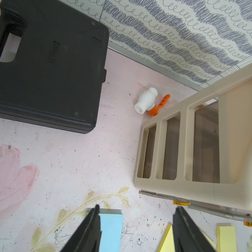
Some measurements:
[request] How far would the fingers have to move in a straight line to touch the flat black case at pixel (36, 67) (inches)? No need to be exact.
[reply] 11
